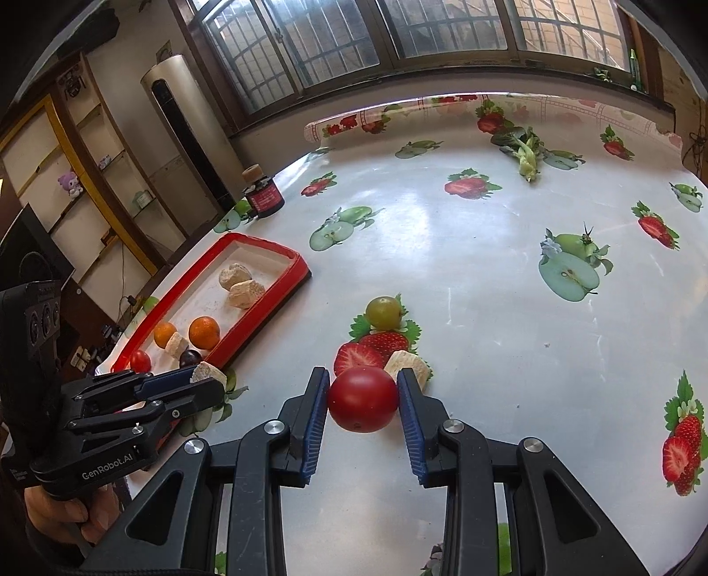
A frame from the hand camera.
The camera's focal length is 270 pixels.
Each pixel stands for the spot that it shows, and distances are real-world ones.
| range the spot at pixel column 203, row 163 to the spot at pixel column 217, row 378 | 1.98 m |
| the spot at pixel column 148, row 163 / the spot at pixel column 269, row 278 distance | 2.18 m |
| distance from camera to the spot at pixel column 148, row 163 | 1.42 m |
